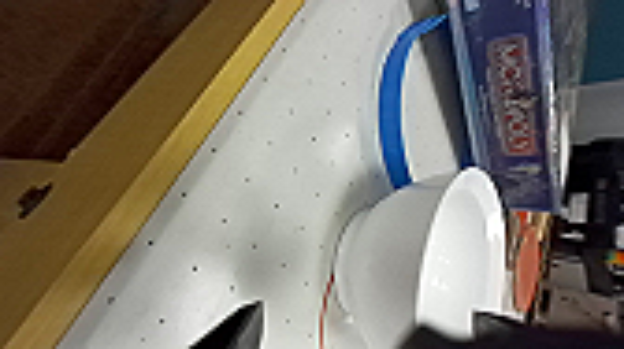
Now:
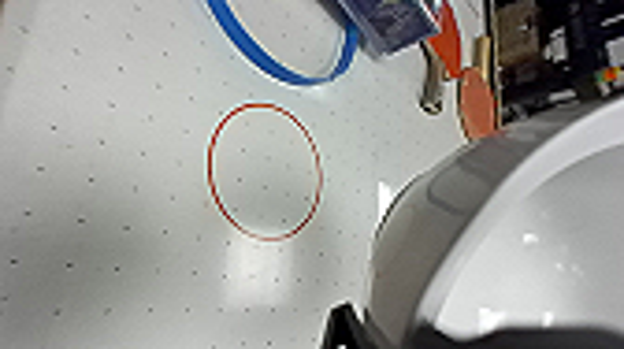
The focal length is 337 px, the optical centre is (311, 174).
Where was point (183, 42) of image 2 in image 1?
[349, 152]
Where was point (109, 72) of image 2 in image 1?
[286, 170]
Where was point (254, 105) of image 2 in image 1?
hidden
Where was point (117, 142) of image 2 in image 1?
[265, 249]
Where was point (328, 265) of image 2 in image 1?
out of view
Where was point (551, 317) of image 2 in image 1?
out of view
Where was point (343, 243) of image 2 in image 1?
out of view
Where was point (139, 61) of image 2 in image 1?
[311, 163]
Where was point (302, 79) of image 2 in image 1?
hidden
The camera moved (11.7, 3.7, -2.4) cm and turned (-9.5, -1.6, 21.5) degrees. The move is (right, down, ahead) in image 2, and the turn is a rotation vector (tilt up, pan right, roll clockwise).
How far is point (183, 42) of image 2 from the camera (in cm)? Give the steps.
In image 1: (349, 152)
Lens distortion: small
With the camera's turn undone = (349, 152) rotated by (9.5, 1.6, -21.5) degrees = (338, 81)
Disparity in x = 338 - 183 = 155 px
Pixels from centre = 338 - 311 = 27 px
Depth = (focal length · move right - pixels from centre · move ahead) / disparity = (337 · 11.7 - 27 · (-2.4)) / 155 = (3942.9 - (-64.8)) / 155 = 4007.7 / 155 = 25.9 cm
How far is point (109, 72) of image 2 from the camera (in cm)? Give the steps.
In image 1: (286, 170)
Lens distortion: small
With the camera's turn undone = (286, 170) rotated by (9.5, 1.6, -21.5) degrees = (285, 123)
Disparity in x = 285 - 109 = 176 px
Pixels from centre = 285 - 311 = -26 px
Depth = (focal length · move right - pixels from centre · move ahead) / disparity = (337 · 11.7 - (-26) · (-2.4)) / 176 = (3942.9 - 62.4) / 176 = 3880.5 / 176 = 22.0 cm
